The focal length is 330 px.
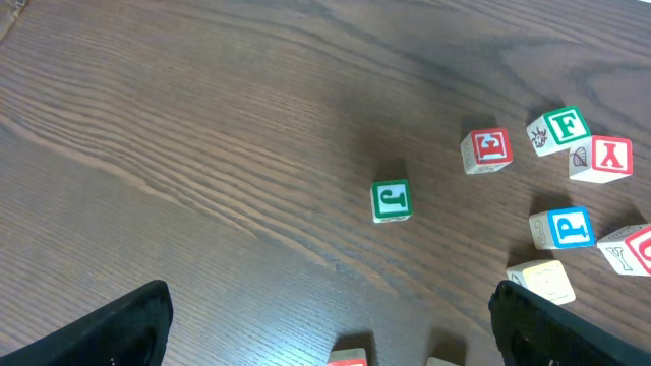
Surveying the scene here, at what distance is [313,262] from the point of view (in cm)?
29.3

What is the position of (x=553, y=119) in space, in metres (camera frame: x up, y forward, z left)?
(0.053, 0.272, -0.188)

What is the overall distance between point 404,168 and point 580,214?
141mm

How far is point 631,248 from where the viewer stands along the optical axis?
9.67 inches

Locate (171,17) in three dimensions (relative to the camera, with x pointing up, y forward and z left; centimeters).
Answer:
(18.6, 36.8, 17.6)

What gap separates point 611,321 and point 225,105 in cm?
39.0

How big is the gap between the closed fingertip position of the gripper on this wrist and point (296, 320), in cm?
20.8

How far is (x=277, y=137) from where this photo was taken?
12.73 inches

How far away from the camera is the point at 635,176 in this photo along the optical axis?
11.22 inches

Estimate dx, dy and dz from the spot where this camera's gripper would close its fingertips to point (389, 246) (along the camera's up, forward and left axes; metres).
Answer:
(-0.022, 0.196, -0.055)

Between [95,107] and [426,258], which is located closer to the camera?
[426,258]

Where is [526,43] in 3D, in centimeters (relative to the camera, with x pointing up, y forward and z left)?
(13.8, 32.2, -19.5)

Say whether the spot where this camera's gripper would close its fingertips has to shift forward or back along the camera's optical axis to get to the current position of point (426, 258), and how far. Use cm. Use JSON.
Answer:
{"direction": "forward", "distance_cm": 19.1}

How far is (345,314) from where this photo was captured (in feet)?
0.924

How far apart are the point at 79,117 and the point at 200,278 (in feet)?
0.729

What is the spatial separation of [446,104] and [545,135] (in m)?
0.088

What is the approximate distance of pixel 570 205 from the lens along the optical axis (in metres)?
0.284

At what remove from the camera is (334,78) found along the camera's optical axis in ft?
1.089

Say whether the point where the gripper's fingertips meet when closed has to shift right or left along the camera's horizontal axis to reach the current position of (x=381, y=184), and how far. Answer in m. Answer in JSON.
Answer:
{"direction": "right", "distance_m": 0.046}

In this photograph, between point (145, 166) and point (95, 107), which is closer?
point (145, 166)

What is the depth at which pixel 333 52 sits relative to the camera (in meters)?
0.339

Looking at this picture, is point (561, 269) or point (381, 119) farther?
point (381, 119)

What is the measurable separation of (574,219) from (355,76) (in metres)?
0.225

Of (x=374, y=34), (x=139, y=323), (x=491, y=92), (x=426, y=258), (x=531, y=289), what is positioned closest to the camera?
(x=139, y=323)

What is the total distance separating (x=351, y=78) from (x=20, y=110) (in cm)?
36.2

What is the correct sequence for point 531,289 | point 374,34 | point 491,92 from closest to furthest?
1. point 531,289
2. point 491,92
3. point 374,34

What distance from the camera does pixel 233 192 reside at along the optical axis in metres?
0.315
